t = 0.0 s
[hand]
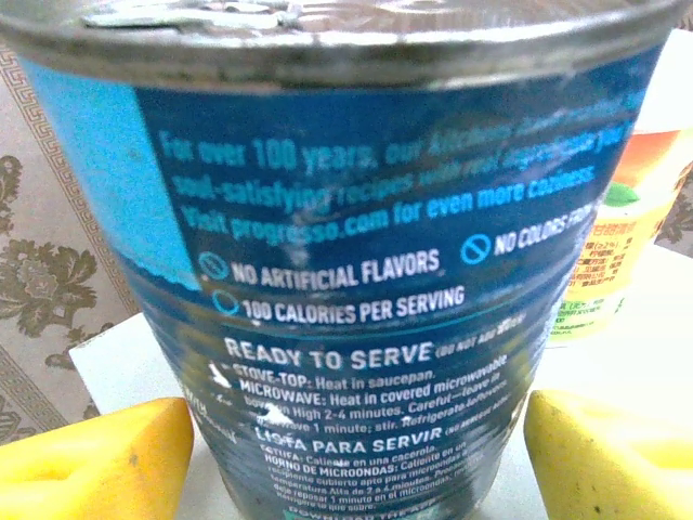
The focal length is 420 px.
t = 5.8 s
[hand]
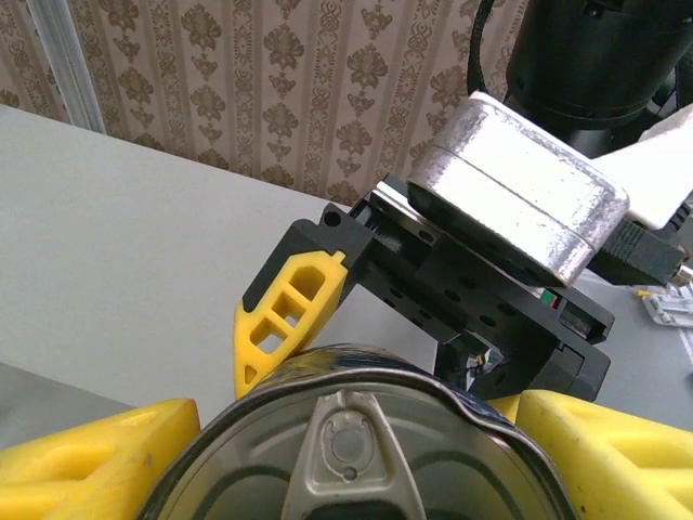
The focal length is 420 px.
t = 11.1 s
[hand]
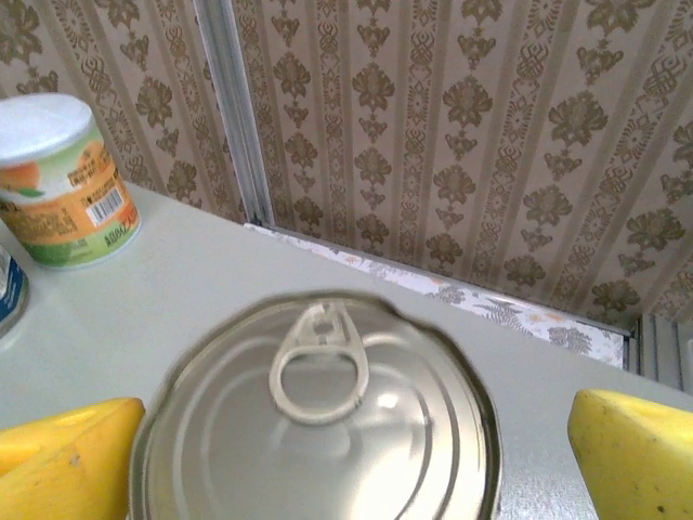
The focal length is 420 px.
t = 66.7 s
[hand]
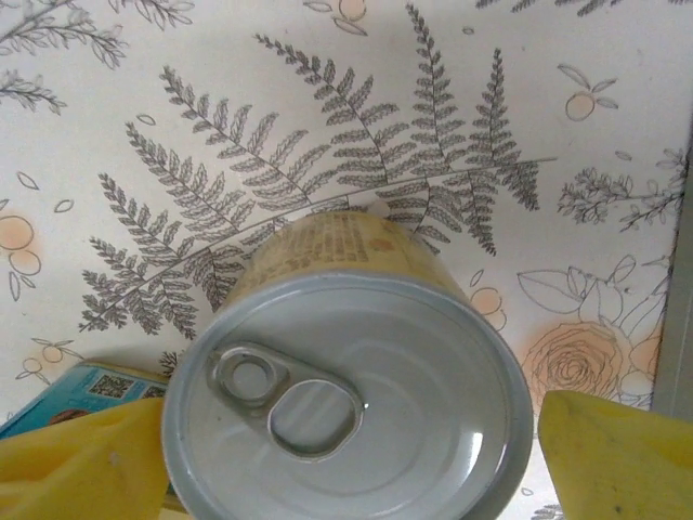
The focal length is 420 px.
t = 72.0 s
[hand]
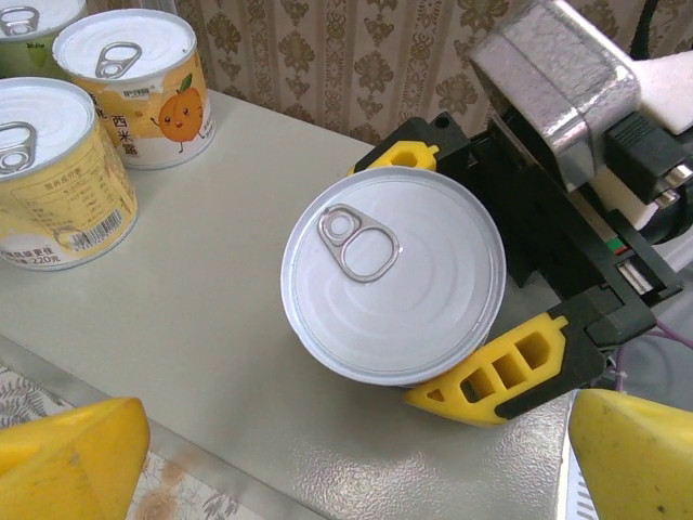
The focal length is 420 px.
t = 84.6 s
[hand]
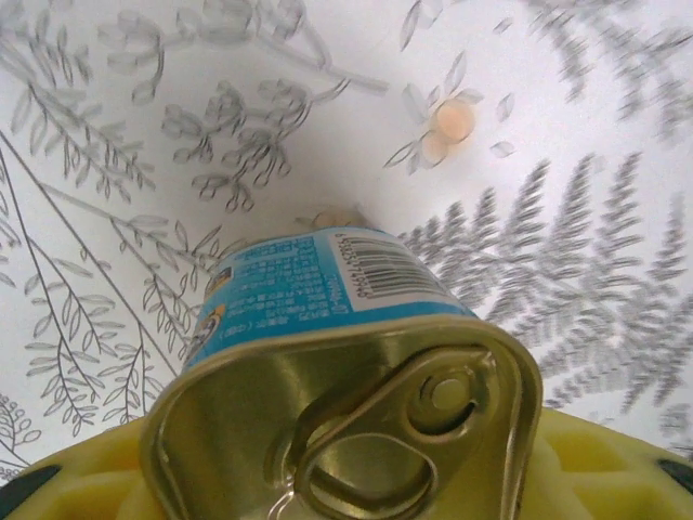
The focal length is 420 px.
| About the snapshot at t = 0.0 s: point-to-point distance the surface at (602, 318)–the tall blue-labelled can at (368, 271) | 5 inches |
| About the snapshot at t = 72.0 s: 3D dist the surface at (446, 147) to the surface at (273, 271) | 4 inches |
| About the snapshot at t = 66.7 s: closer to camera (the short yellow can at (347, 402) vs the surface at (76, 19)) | the short yellow can at (347, 402) |
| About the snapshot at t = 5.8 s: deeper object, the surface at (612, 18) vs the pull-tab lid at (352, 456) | the surface at (612, 18) |
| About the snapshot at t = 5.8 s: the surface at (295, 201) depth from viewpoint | 14 inches |
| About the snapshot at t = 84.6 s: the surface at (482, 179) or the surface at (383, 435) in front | the surface at (383, 435) |
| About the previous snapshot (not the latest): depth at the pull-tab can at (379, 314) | 5 inches |
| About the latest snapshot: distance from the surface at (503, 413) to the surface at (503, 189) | 3 inches |
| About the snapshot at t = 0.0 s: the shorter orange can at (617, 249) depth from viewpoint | 5 inches |
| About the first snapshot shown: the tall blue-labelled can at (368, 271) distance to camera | 2 inches |
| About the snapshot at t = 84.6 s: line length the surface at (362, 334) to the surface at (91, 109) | 3 inches |
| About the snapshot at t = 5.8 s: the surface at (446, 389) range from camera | 3 inches |
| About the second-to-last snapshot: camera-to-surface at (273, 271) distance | 9 inches |
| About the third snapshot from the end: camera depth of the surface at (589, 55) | 5 inches |
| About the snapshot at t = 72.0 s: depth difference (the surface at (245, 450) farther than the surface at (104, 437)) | 4 inches |
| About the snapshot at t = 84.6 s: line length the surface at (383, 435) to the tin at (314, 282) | 1 inch |
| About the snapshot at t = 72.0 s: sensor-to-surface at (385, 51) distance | 26 inches |
